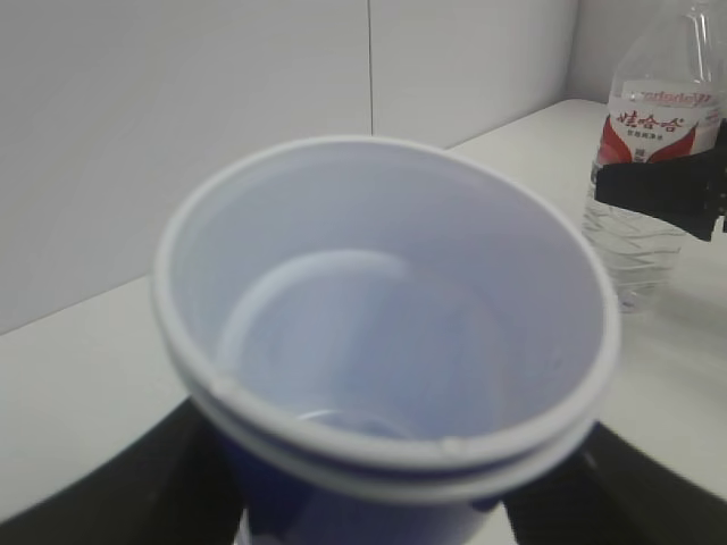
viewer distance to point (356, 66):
525 mm
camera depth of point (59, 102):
366 mm
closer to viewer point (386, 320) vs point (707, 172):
point (386, 320)
